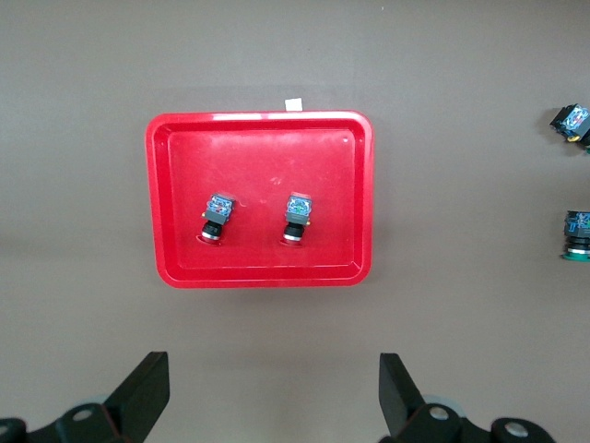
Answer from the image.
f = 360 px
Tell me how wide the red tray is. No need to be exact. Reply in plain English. The true width of the red tray is 0.33 metres.
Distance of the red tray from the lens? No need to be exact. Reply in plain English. In camera coordinates, the red tray has a depth of 0.55 metres.
